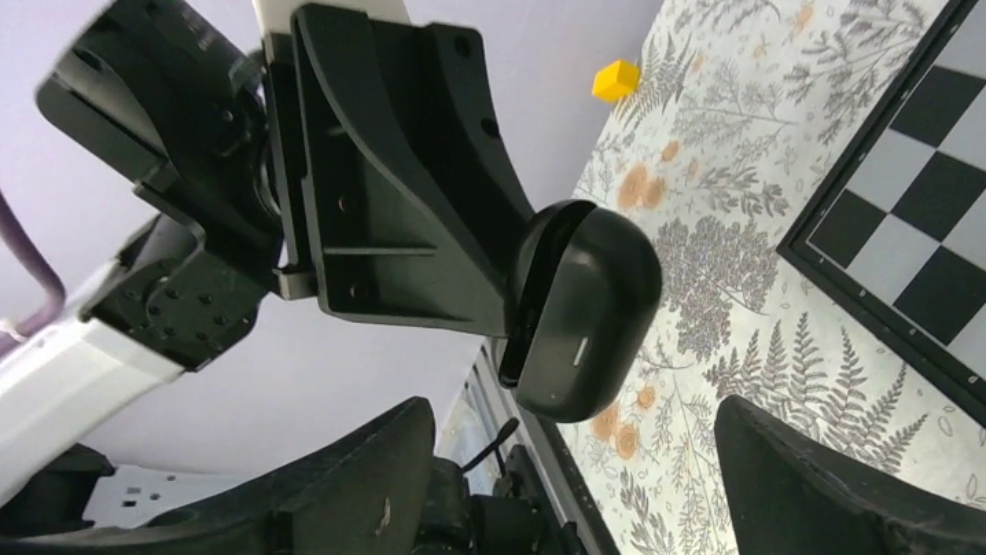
> Please estimate the fingertips' distance from the board at (970,234).
21.8 centimeters
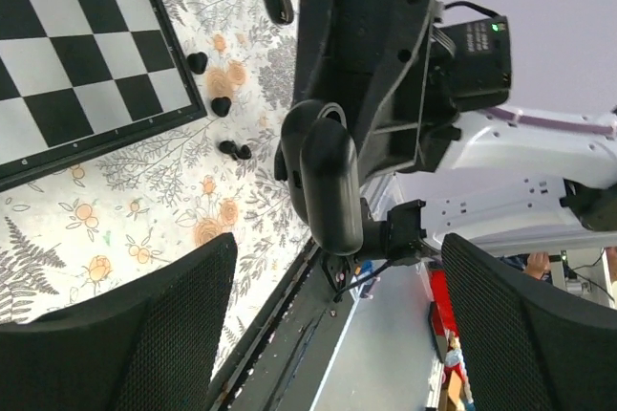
> Please estimate the fingertips' distance from the board at (67,83).
25.7 centimeters
